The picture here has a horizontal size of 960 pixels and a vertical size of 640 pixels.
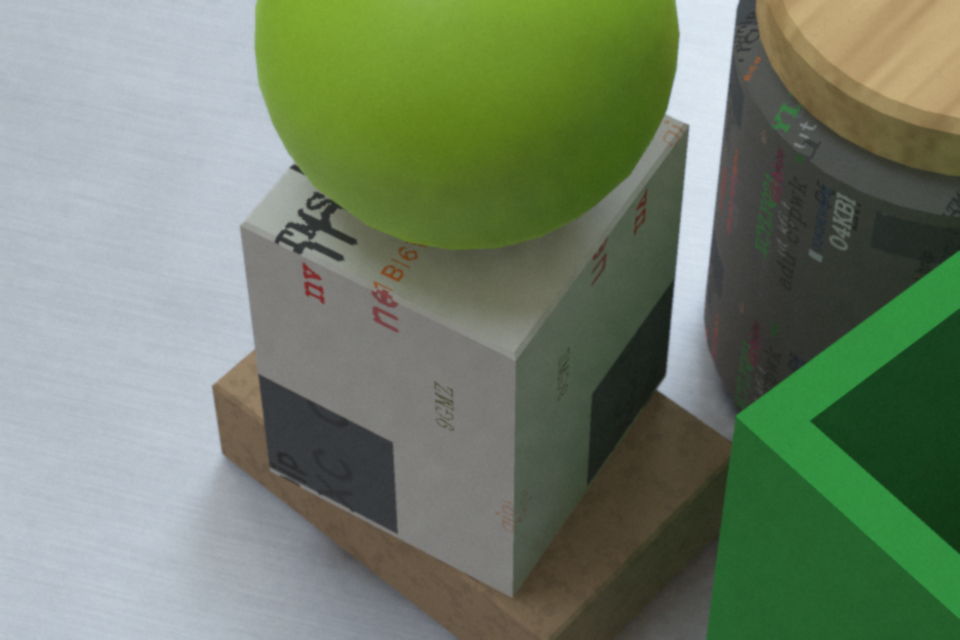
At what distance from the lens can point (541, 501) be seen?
482 millimetres

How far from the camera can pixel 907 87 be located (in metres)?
0.454

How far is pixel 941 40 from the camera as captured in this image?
18.12 inches

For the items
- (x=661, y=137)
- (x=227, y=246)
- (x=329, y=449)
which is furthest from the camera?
(x=227, y=246)

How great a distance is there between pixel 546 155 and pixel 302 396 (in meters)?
0.096

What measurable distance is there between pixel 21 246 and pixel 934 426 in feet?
0.741

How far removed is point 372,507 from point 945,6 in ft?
0.466

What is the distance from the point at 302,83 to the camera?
408mm

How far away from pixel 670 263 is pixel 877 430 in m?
0.075

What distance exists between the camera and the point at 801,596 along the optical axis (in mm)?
421

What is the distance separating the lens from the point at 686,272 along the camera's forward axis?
57.4 cm

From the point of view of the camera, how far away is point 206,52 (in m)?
0.613

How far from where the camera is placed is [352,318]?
45.1cm

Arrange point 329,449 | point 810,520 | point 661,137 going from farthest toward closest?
point 329,449 > point 661,137 > point 810,520

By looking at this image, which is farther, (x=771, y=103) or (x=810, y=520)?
(x=771, y=103)

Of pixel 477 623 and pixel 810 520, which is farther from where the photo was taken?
pixel 477 623

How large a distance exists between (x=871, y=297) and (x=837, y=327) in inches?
0.54

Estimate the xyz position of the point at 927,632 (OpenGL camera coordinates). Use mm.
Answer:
(68, -47, -394)

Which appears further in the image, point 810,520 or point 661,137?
point 661,137

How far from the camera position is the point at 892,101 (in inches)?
17.80

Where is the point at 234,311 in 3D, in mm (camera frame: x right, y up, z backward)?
(-53, 2, -568)

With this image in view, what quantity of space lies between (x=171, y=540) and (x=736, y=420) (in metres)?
0.166

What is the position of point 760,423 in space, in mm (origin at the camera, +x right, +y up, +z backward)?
(43, -16, -404)
